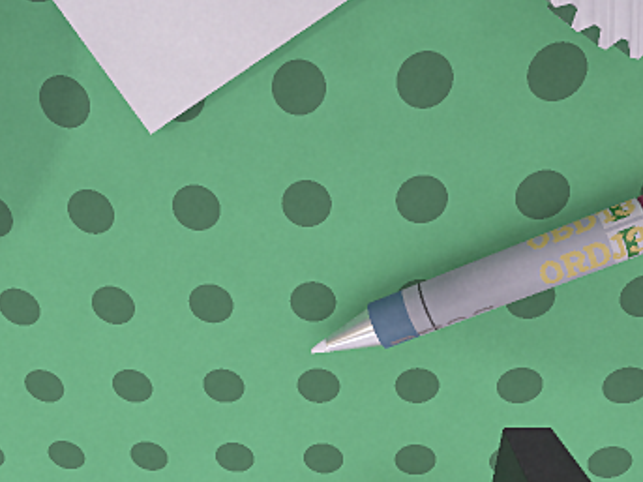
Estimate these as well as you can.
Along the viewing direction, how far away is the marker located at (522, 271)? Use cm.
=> The marker located at (522, 271) sits about 17.7 cm away.
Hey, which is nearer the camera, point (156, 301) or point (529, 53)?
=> The nearer one is point (529, 53).
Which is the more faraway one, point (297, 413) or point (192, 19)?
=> point (297, 413)
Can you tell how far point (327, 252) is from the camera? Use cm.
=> 19.2 cm, roughly.
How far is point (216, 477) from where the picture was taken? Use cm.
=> Around 22.9 cm.
